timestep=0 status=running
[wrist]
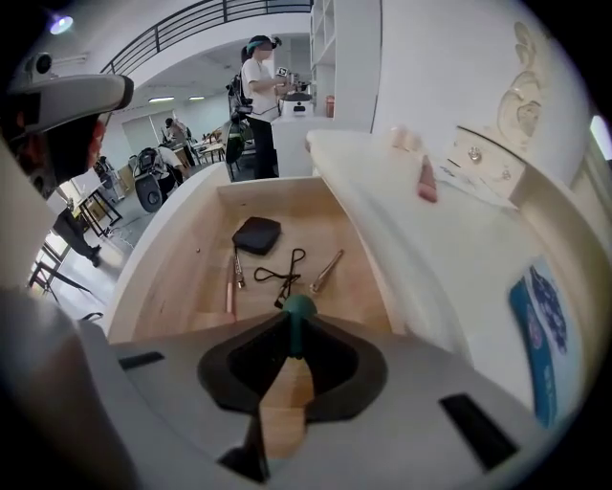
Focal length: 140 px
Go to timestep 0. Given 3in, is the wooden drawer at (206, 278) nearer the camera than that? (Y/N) N
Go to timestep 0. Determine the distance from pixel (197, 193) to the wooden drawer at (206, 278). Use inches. Looks like 5.1in.
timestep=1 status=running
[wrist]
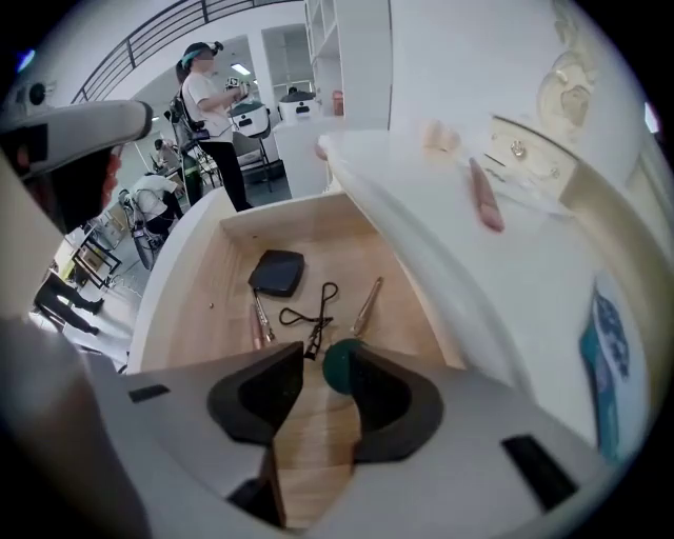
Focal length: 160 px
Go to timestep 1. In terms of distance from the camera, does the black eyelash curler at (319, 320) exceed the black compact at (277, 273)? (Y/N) N
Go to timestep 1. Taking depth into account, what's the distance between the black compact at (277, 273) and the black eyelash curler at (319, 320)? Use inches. Close to 3.4in.
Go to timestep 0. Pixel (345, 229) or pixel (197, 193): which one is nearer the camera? That would be pixel (197, 193).
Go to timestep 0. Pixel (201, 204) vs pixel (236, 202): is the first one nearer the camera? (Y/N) Y
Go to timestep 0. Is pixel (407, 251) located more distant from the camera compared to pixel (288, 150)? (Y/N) N
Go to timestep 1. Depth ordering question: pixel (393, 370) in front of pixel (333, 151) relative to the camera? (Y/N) Y
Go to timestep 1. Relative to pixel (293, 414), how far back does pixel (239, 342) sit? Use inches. 1.8in more distance.
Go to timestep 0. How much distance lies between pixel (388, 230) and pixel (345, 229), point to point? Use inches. Around 7.5in, point to point.
